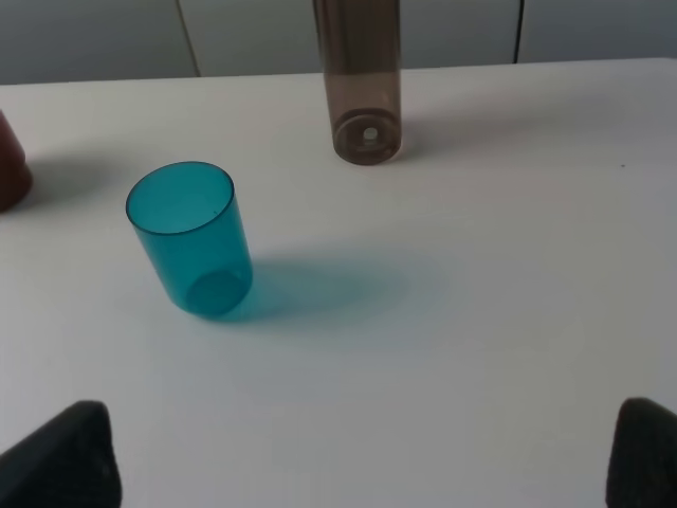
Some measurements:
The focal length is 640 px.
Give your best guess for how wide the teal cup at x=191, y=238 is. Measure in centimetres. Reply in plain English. The real width of the teal cup at x=191, y=238 is roughly 6.2cm.
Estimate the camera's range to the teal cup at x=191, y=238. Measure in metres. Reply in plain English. Measured from the camera, the teal cup at x=191, y=238 is 0.392m away.
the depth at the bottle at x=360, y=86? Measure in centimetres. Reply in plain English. In this image, the depth of the bottle at x=360, y=86 is roughly 49.5cm.
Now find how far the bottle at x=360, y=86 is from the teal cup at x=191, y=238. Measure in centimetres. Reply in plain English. The segment joining the teal cup at x=191, y=238 and the bottle at x=360, y=86 has a length of 19.0cm.
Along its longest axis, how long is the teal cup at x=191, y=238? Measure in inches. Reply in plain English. Tip to tip, the teal cup at x=191, y=238 measures about 4.2in.
